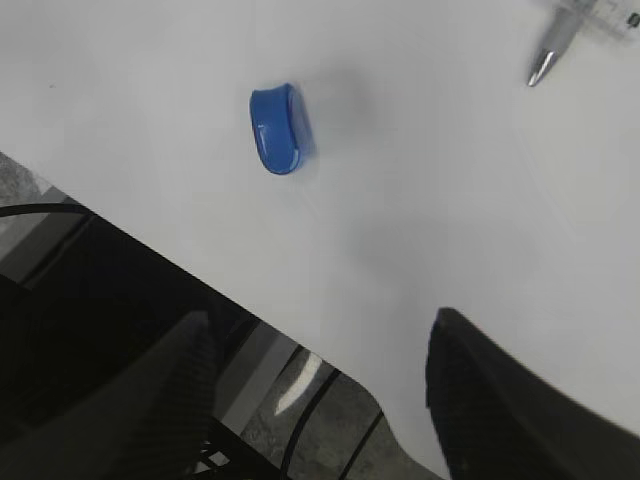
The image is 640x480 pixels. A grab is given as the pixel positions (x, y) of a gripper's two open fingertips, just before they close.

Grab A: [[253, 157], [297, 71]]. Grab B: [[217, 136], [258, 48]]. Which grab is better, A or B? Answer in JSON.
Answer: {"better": "A", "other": "slips"}

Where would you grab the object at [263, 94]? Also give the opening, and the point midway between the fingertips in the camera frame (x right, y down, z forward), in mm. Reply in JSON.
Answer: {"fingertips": [[244, 134], [324, 118]], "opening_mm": 42, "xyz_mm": [-19, -48, 246]}

